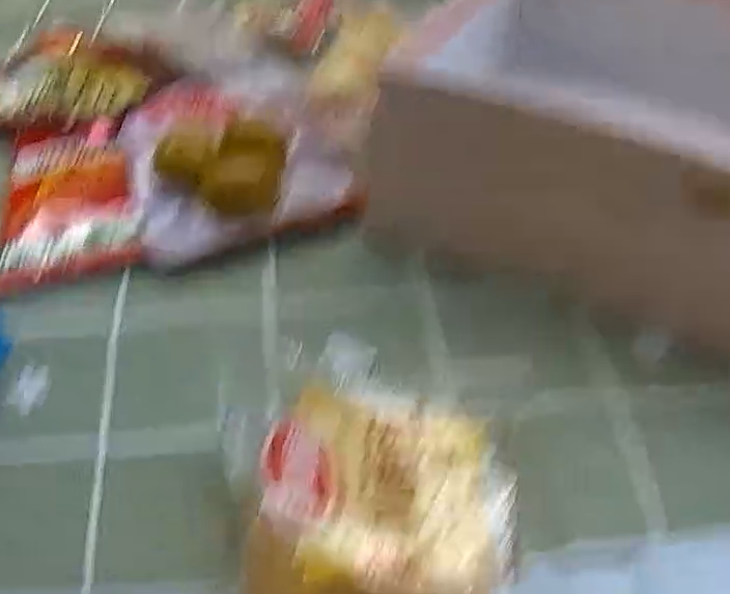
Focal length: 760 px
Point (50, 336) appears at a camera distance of 24 centimeters.
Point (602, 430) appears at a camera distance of 22 centimeters.
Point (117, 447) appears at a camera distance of 21 centimeters.
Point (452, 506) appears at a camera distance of 14 centimeters.
